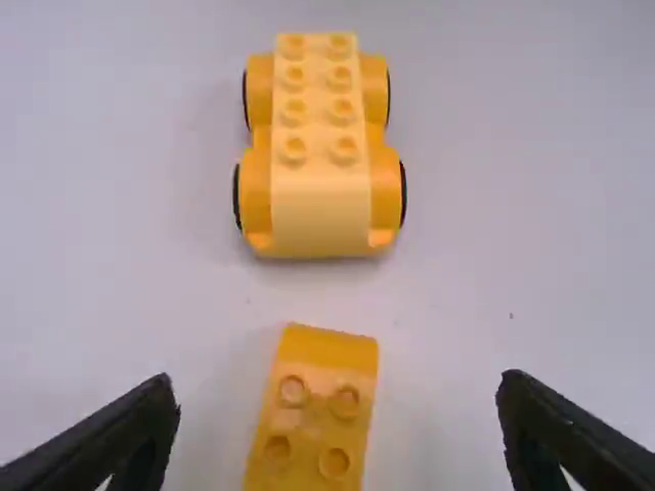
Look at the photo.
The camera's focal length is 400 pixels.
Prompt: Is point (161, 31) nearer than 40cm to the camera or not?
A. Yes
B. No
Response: A

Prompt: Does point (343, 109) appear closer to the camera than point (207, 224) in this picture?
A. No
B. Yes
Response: B

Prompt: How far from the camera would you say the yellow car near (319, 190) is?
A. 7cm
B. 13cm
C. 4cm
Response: B

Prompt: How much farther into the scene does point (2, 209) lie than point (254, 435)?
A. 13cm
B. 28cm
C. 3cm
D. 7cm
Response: C

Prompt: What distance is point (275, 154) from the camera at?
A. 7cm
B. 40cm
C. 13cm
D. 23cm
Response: C

